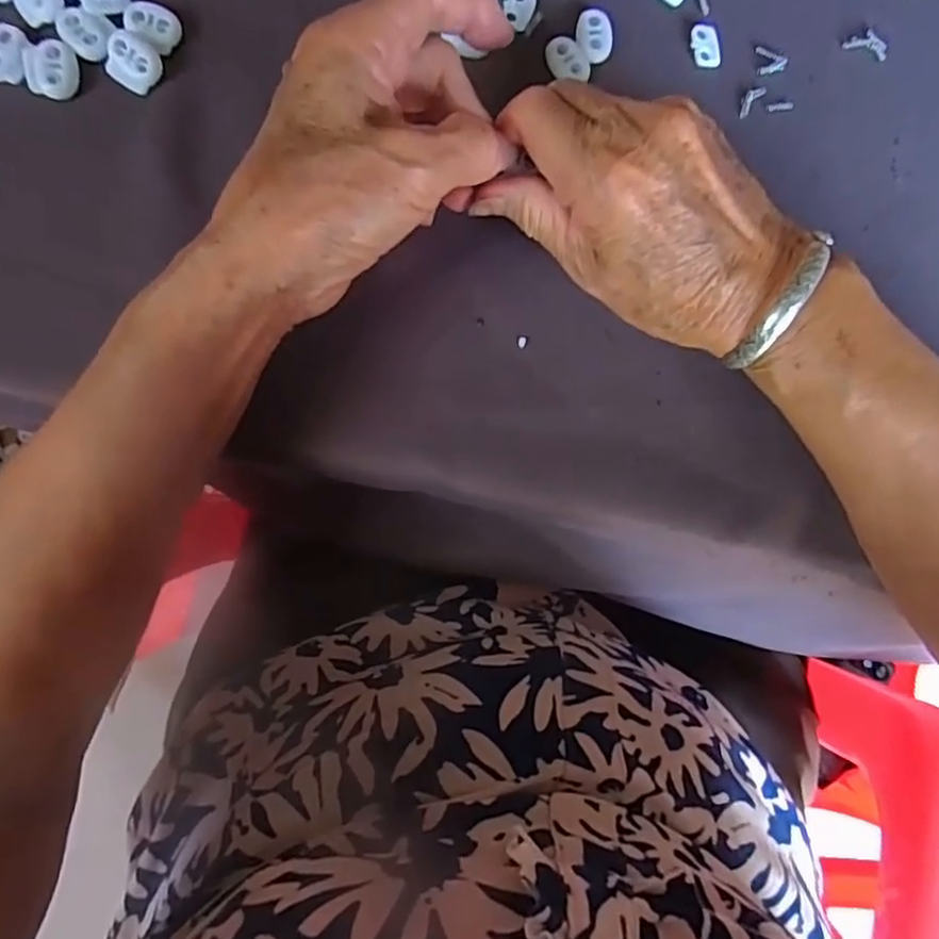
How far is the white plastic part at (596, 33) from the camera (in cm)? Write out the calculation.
Opposite edges: (594, 8), (594, 64)
Actual size ≈ 2.5 cm
Size in the image = 64 − 8 = 56 px
Focal length ≈ 670 px
Depth = focal length × actual size ÷ size in the image = 670 × 2.5 ÷ 56 = 29.9 cm
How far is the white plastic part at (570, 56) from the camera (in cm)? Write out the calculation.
Opposite edges: (545, 60), (588, 60)
Actual size ≈ 1.9 cm
Size in the image = 588 − 545 = 43 px
Depth = focal length × actual size ÷ size in the image = 670 × 1.9 ÷ 43 = 29.6 cm
